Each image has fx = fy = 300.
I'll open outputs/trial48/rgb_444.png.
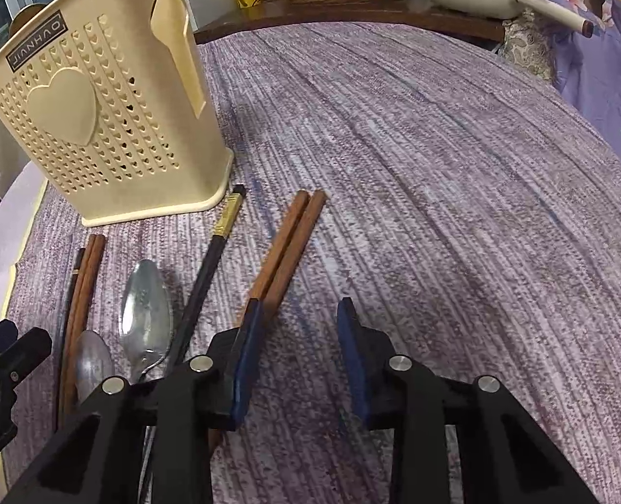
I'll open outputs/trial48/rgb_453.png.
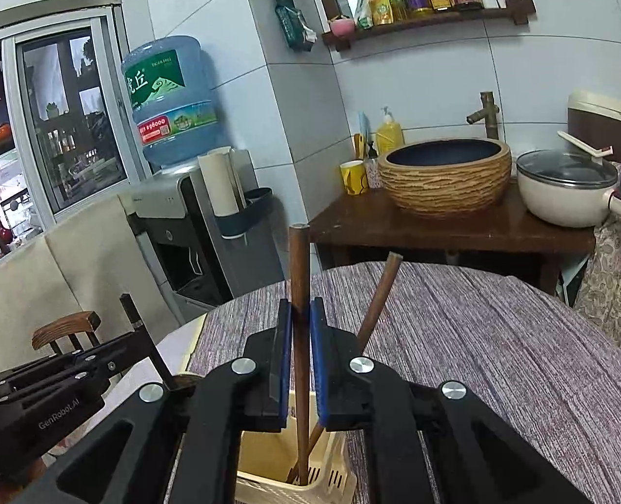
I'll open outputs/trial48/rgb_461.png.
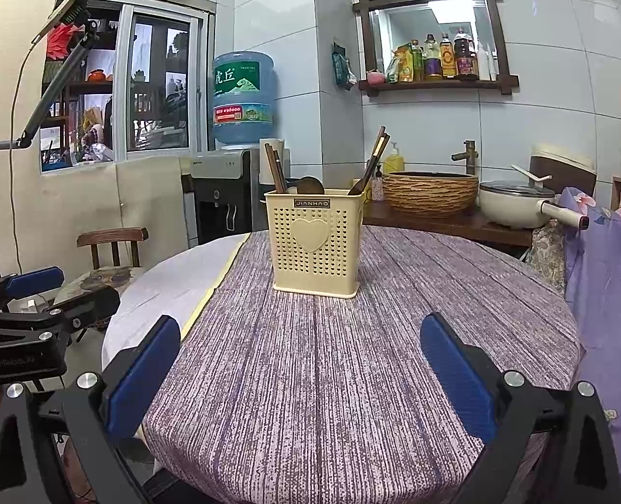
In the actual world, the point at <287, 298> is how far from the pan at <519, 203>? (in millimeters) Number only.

732

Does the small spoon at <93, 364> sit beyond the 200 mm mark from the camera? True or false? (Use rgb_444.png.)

false

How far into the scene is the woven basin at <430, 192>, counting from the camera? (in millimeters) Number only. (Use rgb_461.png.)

913

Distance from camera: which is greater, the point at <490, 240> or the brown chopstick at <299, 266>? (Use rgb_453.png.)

point at <490, 240>

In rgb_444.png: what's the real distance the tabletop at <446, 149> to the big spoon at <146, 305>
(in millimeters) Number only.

207

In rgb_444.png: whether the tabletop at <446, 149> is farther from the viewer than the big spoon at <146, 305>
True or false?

true

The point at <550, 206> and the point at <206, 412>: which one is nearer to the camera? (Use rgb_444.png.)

point at <206, 412>

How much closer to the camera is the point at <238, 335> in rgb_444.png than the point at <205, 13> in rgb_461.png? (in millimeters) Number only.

923

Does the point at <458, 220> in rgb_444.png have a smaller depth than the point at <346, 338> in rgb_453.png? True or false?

false

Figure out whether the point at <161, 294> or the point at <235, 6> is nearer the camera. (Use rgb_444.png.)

point at <161, 294>

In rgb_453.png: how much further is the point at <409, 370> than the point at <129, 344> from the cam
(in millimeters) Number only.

196

